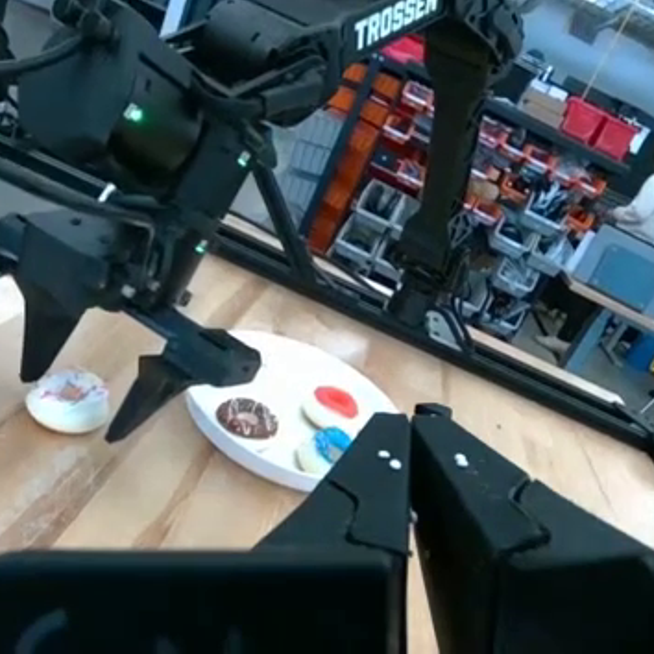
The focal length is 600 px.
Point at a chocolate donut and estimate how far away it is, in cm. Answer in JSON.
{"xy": [244, 416], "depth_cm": 44.4}
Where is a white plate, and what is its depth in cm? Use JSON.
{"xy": [298, 368], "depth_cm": 54.6}
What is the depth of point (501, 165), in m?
2.148
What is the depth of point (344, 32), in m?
0.357
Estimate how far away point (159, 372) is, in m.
0.346
